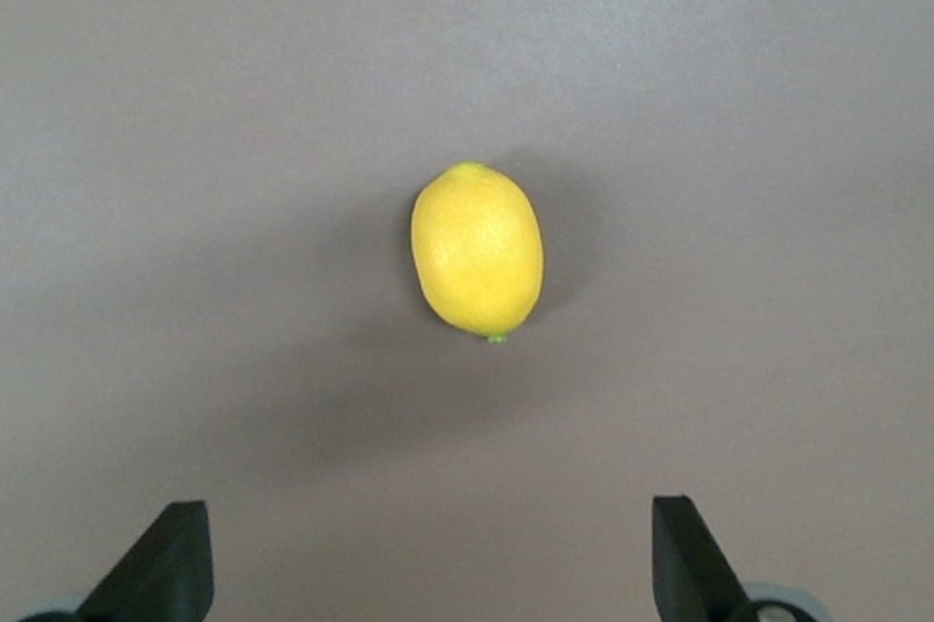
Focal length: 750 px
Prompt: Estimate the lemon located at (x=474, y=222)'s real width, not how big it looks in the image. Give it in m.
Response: 0.064 m.

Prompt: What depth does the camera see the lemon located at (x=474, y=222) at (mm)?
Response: 356 mm.

